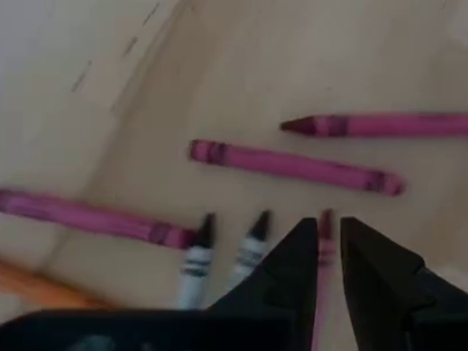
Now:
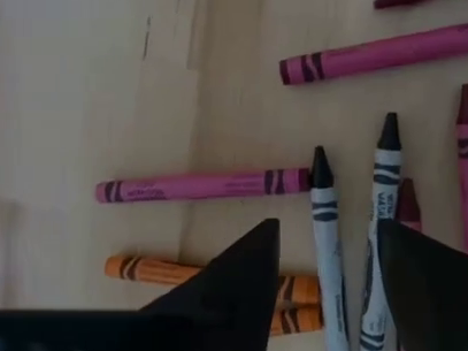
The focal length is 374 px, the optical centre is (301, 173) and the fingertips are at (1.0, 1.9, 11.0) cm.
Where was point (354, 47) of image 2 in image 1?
[253, 151]
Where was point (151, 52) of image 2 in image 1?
[82, 87]
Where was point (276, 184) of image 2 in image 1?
[160, 237]
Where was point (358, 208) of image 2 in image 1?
[221, 274]
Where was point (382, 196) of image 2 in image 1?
[239, 275]
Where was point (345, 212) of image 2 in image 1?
[213, 273]
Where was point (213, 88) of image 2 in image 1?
[128, 138]
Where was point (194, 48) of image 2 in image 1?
[123, 100]
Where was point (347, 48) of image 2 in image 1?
[248, 150]
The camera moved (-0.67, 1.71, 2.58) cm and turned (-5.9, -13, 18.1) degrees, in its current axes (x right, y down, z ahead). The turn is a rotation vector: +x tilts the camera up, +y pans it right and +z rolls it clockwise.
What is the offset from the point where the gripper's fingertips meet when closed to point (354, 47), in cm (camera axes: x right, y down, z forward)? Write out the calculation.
In image 1: (253, 151)
Lens distortion: small
With the camera's turn undone = (253, 151) rotated by (5.9, 13, -18.1) degrees = (326, 115)
Parallax in y = 115 − 47 = 68 px
Pixels from centre = 115 − 173 = -58 px
Depth = (focal length × move down − pixels from centre × move ahead) / parallax = (374 × 1.71 − (-58) × 2.58) / 68 = (639.54 − (-149.64)) / 68 = 789.18 / 68 = 11.6 cm
Right of the camera = (x − centre x) × depth / focal length = (354 − 301) × 11.6 / 374 = 1.6 cm
Down from the camera = (y − centre y) × depth / focal length = (47 − 173) × 11.6 / 374 = -3.9 cm
Offset = (right, down, depth) − fingertips = (1.6, -3.9, 11.6) − (1.0, 1.9, 11.0) = (0.6, -5.8, 0.6) cm
Between the fingers? no
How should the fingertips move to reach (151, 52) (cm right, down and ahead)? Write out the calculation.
In image 1: (82, 87)
Lens distortion: small
With the camera's turn undone = (82, 87) rotated by (5.9, 13, -18.1) degrees = (161, 112)
Parallax in y = 112 − 52 = 60 px
Pixels from centre = 112 − 173 = -61 px
Depth = (focal length × move down − pixels from centre × move ahead) / parallax = (374 × 1.71 − (-61) × 2.58) / 60 = (639.54 − (-157.38)) / 60 = 796.92 / 60 = 13.3 cm
Right of the camera = (x − centre x) × depth / focal length = (151 − 301) × 13.3 / 374 = -5.3 cm
Down from the camera = (y − centre y) × depth / focal length = (52 − 173) × 13.3 / 374 = -4.3 cm
Offset = (right, down, depth) − fingertips = (-5.3, -4.3, 13.3) − (1.0, 1.9, 11.0) = (-6.3, -6.2, 2.3) cm
Between the fingers? no
